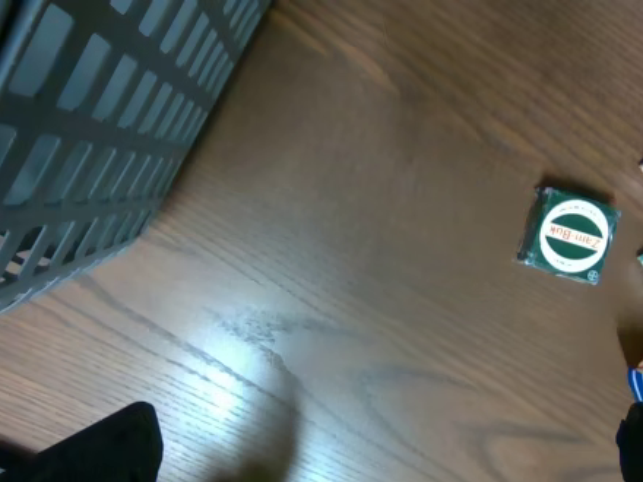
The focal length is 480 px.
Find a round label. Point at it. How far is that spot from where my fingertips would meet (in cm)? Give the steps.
Where the fingertips would meet: pixel (381, 432), depth ≈ 9.5 cm
Round label: pixel (576, 228), depth ≈ 36.3 cm
Ahead = object depth - fingertip depth = 36.3 - 9.5 = 26.8 cm
Right of the fingertips ≈ 14.6 cm
Down from the fingertips ≈ -6.1 cm
Distance = sqrt(ahead^2 + right^2 + down^2) = sqrt(26.8^2 + 14.6^2 + (-6.1)^2) = 31.1 cm
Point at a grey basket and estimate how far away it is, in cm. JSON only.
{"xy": [98, 89], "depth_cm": 17.3}
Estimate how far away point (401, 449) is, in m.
0.401
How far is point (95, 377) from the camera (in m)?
0.372
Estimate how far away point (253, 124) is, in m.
0.359
